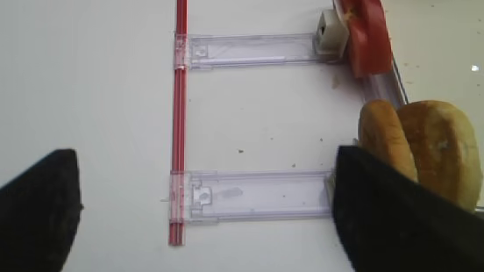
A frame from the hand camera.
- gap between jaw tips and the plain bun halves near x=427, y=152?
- 211mm
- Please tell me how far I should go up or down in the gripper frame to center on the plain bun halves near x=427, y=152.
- 75mm down
